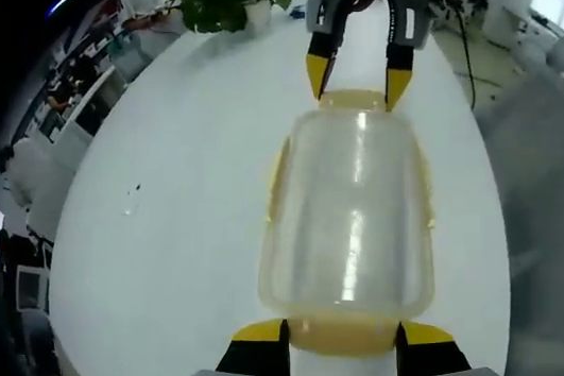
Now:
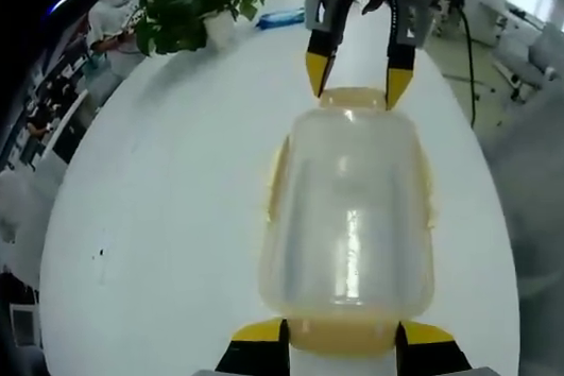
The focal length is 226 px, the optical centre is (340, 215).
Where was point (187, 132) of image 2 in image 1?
[229, 96]
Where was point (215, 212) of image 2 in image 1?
[254, 151]
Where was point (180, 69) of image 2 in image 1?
[216, 49]
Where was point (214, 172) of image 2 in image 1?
[254, 124]
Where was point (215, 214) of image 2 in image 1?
[254, 151]
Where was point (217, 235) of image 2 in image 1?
[254, 166]
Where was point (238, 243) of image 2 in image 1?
[272, 171]
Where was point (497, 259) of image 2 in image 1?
[483, 203]
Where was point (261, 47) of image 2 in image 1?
[292, 35]
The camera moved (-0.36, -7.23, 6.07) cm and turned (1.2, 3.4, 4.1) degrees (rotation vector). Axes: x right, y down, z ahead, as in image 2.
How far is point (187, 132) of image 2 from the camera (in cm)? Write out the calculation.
In image 1: (229, 96)
Lens distortion: too large to triangulate
Estimated depth ≈ 28.5 cm
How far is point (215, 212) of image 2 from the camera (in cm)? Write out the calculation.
In image 1: (254, 151)
Lens distortion: too large to triangulate
Estimated depth ≈ 22.6 cm
